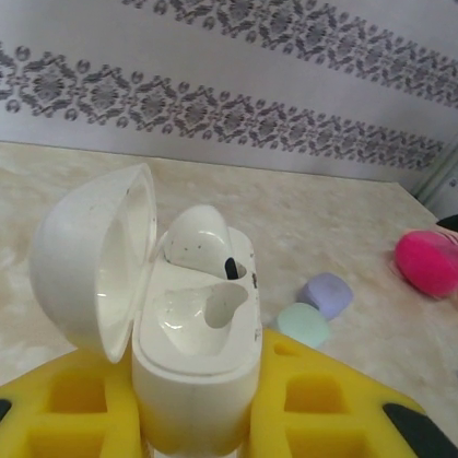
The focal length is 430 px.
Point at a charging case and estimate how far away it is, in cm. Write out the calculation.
Location: (109, 283)
Endpoints: (77, 189), (250, 404)
Apparent size = sqrt((250 - 77)^2 + (404 - 189)^2) = 276 px
Real size ≈ 4.4 cm
Depth = focal length * real size / apparent size = 430 * 4.4 / 276 = 6.9 cm
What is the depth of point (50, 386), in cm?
6.7
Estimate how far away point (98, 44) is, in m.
0.430
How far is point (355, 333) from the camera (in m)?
0.425
